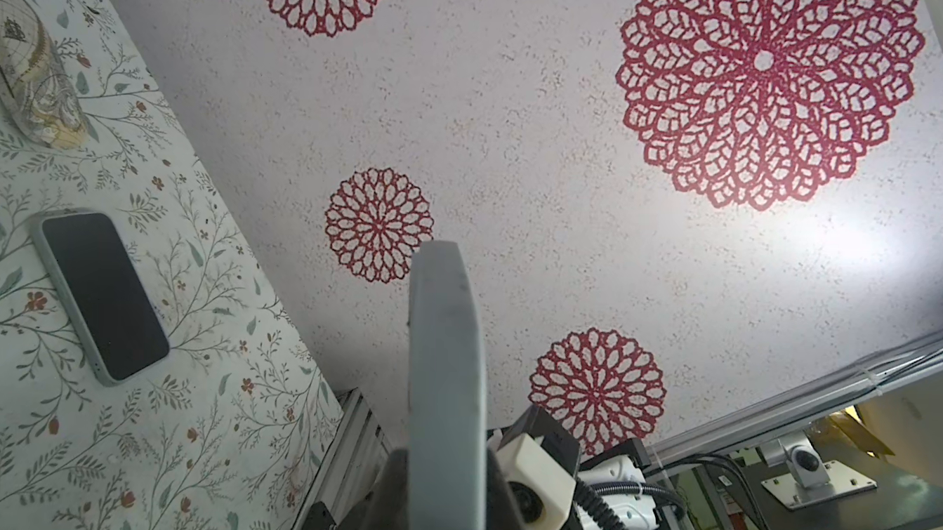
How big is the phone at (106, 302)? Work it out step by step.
Actual span ≈ 15.0 cm
Edge pixels: (62, 211), (139, 371)
Span in pixels = √((139 - 62)² + (371 - 211)²) = 178 px
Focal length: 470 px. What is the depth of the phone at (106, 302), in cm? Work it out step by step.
Depth = focal length · actual span / span in pixels = 470 · 15.0 / 178 = 39.6 cm
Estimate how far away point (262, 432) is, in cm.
53.9
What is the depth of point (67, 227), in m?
0.417
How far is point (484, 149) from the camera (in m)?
0.689
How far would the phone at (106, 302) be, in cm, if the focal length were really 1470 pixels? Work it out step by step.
Depth = focal length · actual span / span in pixels = 1470 · 15.0 / 178 = 123.9 cm
